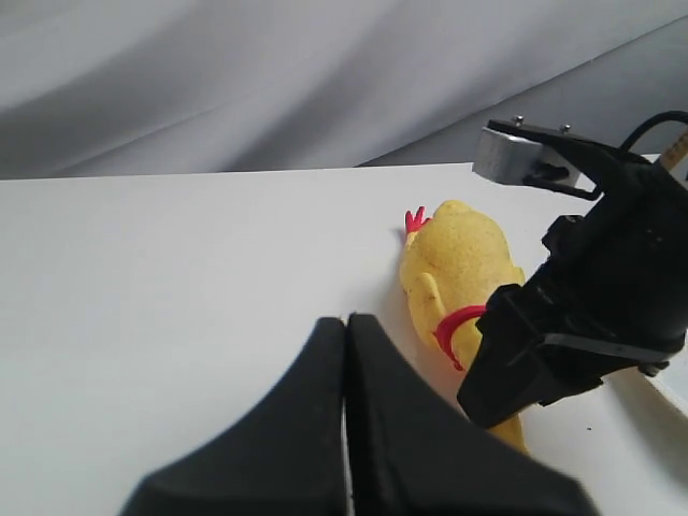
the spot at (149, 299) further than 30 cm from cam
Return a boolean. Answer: true
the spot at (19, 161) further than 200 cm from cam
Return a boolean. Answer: false
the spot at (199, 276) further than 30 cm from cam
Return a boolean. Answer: true
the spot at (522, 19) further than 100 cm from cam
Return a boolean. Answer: false
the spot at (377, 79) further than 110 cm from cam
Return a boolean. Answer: false
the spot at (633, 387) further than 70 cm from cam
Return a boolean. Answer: false
